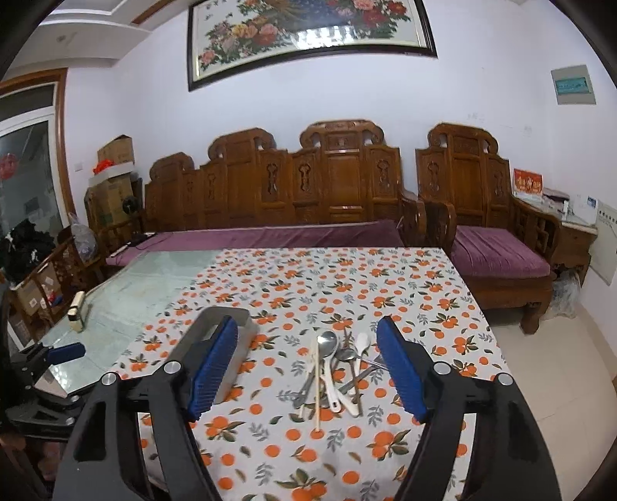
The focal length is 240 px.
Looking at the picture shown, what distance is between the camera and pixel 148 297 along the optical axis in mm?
656

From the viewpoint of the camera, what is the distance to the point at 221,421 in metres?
0.296

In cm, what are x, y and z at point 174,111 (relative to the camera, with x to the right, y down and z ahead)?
(-109.8, -123.5, 145.6)

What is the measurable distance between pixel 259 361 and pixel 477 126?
1728mm

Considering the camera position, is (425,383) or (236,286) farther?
(236,286)

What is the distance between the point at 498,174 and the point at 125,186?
295.6 centimetres

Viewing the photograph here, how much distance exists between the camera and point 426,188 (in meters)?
1.276

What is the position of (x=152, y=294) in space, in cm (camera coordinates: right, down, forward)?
(-52.2, 11.5, 67.1)

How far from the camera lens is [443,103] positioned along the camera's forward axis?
3.530ft

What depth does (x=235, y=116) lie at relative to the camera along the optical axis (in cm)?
141.0

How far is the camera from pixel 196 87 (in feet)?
4.377

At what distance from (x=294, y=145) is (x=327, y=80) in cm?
50.5

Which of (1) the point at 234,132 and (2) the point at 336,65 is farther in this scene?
(1) the point at 234,132

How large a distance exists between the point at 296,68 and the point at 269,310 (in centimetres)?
151.6

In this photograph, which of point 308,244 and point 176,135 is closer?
point 308,244

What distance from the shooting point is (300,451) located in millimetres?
250

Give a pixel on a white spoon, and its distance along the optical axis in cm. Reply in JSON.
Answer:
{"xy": [362, 342], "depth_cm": 41.9}

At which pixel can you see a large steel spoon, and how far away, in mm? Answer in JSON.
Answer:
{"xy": [327, 341], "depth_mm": 422}

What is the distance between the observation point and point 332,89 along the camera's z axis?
1.214 meters
